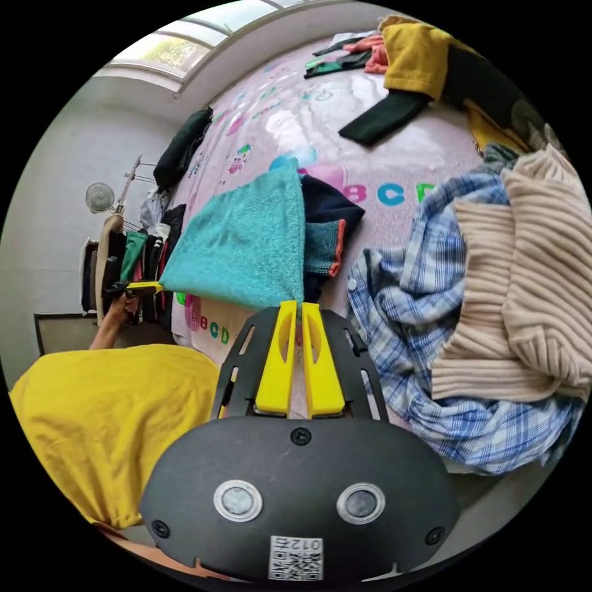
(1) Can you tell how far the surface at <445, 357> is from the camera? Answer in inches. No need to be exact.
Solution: Somewhere near 5 inches.
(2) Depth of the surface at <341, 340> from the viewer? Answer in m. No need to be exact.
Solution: Approximately 0.09 meters.
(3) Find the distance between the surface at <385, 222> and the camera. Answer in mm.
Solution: Depth: 191 millimeters.
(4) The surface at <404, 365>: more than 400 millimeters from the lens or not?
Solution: no
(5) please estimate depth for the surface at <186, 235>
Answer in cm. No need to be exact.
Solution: Approximately 28 centimeters.
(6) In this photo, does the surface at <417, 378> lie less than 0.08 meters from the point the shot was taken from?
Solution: no
